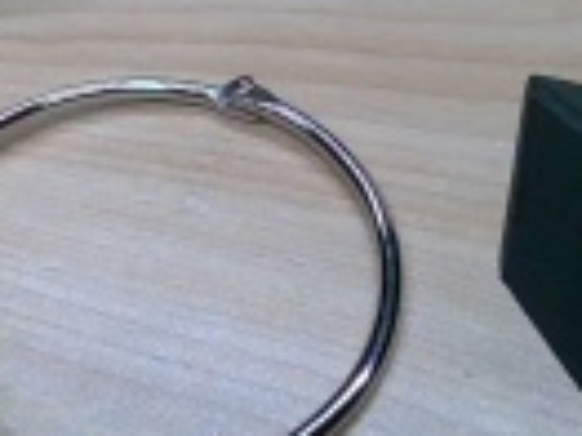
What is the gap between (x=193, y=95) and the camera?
0.187 meters

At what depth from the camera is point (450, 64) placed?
191 millimetres

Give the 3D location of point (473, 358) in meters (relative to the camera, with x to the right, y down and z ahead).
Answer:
(0.026, 0.020, 0.151)

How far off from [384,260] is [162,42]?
0.239 feet

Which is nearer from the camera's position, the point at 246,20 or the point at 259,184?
the point at 259,184

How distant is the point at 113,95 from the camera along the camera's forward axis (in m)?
0.189

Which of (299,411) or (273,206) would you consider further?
(273,206)

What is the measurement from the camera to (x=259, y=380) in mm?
149

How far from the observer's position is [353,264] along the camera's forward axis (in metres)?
0.162

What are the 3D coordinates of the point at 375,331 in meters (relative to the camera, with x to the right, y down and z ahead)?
(0.012, 0.017, 0.151)

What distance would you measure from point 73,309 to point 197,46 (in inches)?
2.62

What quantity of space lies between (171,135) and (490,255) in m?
0.062

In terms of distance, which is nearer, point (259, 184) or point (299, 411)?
point (299, 411)

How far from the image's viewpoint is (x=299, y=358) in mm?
151

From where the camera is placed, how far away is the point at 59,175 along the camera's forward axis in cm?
17.7

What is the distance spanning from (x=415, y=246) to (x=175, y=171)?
0.045 meters

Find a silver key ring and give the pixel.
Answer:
(202, 295)

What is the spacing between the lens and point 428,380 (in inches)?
5.85
